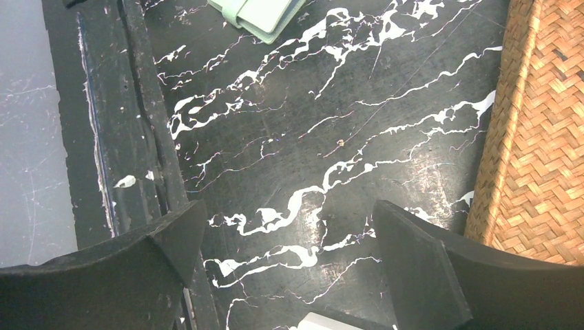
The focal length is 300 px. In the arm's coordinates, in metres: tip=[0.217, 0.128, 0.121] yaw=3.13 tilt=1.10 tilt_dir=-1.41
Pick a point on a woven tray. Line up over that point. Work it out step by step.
Woven tray: at (526, 219)
Spot straight below the gripper: (329, 214)
Gap right in the picture ≈ 0.140 m
Gap up in the picture ≈ -0.007 m
Picture right, in the arm's axes = (cos(yaw), sin(yaw)) = (cos(3.13), sin(3.13)) = (-1.000, 0.012)
Picture up, in the arm's axes = (-sin(yaw), cos(yaw)) = (-0.012, -1.000)
Move = gap right × picture right + gap up × picture up = 0.140 × (-1.000, 0.012) + (-0.007) × (-0.012, -1.000) = (-0.140, 0.009) m
Goal = tip + move = (0.217, 0.128) + (-0.140, 0.009) = (0.077, 0.137) m
Length of the move = √((-0.140)² + 0.009²) = 0.140 m
Lined up already (within 0.02 m)? 0.140 ≥ 0.02, so no
